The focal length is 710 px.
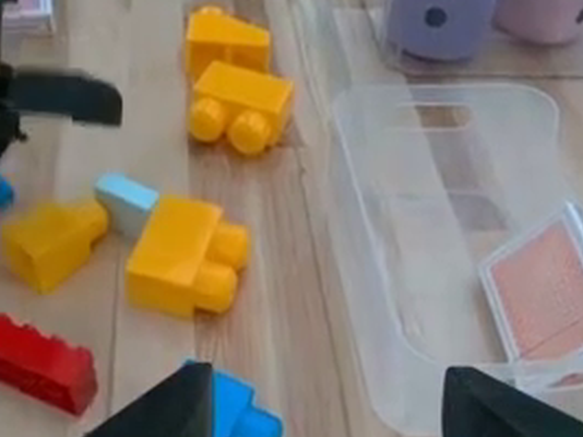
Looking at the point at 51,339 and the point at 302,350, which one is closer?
the point at 51,339

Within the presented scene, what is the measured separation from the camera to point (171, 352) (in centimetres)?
38.6

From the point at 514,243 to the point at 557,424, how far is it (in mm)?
350

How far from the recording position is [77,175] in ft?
1.551

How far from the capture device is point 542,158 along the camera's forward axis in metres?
0.532

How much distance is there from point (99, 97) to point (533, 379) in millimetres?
250

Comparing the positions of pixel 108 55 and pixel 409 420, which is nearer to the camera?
pixel 409 420

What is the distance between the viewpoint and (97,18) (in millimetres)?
602

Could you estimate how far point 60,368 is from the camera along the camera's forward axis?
339 mm

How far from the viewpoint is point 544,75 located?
1.995 ft

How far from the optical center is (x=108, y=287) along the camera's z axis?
1.352ft

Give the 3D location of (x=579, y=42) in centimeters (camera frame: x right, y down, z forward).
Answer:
(24.6, -14.9, 63.0)

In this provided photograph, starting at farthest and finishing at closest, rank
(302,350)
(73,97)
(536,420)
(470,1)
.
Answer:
(470,1) > (302,350) > (73,97) > (536,420)

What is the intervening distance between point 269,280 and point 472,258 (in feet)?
0.436

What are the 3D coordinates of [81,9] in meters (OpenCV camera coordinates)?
(-0.179, -0.176, 0.611)

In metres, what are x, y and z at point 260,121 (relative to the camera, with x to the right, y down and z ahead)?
(-0.021, -0.065, 0.490)

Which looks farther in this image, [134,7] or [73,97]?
[134,7]

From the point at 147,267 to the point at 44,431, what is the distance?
0.101 metres

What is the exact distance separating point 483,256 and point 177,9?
0.343 meters

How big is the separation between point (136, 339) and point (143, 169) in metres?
0.138

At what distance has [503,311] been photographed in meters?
0.408

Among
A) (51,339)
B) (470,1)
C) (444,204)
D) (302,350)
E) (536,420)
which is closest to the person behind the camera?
(536,420)

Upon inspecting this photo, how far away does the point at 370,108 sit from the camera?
552 mm
